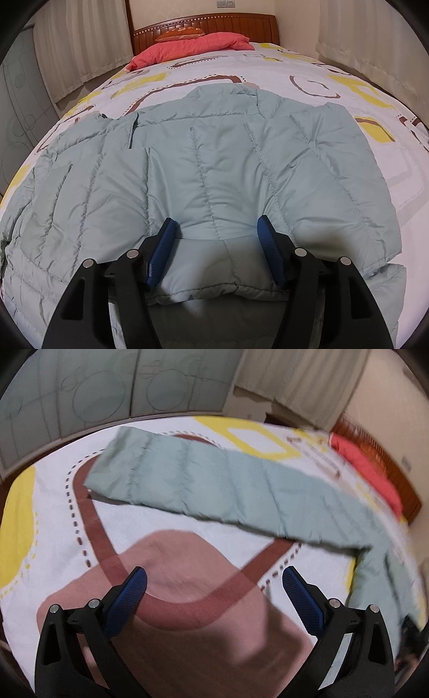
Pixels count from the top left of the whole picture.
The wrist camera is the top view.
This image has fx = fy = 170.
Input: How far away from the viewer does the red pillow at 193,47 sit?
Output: About 80.1 cm.
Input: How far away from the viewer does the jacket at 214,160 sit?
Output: About 13.5 cm.
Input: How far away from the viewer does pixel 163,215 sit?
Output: About 10.5 cm.
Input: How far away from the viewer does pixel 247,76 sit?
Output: About 33.2 cm.
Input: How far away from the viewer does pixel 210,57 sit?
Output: About 62.2 cm.
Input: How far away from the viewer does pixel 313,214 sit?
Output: About 9.6 cm.
